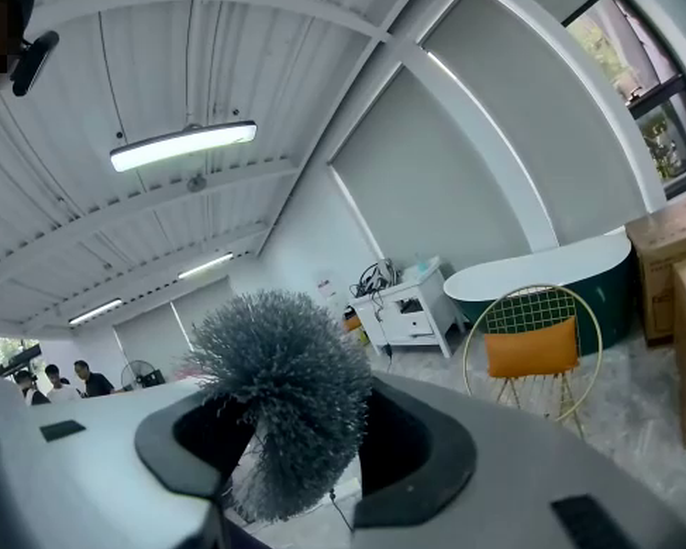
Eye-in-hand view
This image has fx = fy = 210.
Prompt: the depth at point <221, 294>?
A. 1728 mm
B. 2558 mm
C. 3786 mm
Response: C

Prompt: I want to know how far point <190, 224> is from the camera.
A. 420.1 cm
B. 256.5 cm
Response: B

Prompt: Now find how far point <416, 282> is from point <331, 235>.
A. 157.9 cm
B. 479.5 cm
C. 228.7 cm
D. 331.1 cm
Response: A

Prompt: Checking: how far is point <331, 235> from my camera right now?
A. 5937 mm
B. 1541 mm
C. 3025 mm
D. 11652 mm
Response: C

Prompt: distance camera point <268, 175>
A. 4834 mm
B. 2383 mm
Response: B

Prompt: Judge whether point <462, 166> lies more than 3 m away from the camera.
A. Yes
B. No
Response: B

